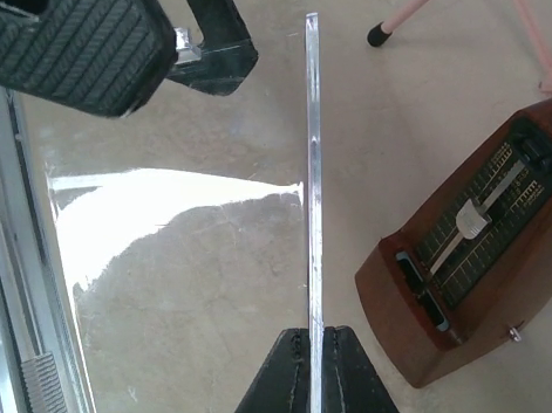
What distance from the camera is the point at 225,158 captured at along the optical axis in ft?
1.310

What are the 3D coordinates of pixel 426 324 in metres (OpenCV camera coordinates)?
(0.088, 0.070, 0.266)

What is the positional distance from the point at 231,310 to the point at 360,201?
13.8cm

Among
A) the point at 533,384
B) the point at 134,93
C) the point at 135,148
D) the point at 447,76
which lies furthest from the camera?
the point at 447,76

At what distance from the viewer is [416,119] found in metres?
0.430

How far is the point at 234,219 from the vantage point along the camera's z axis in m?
0.373

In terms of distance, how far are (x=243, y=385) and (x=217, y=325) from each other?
46mm

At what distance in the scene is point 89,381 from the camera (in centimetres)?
32.2

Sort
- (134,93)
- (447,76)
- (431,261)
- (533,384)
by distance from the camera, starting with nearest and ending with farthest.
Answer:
1. (134,93)
2. (431,261)
3. (533,384)
4. (447,76)

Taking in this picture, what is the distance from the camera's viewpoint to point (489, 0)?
523 mm

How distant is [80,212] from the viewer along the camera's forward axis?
1.233 ft

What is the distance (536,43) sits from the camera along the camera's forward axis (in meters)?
0.391

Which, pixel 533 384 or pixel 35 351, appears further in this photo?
pixel 35 351

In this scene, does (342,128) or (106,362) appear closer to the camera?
(106,362)

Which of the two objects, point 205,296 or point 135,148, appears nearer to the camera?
point 205,296

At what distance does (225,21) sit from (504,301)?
0.197 meters

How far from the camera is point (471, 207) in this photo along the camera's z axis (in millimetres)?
207

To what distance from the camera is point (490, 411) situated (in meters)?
0.298

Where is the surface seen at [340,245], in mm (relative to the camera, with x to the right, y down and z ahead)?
(52, 31, 366)

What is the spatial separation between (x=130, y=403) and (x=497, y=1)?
1.843 ft

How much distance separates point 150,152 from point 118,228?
0.255 ft

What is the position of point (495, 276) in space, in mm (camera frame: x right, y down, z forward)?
(108, 35, 218)

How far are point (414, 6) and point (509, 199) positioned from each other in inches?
11.78
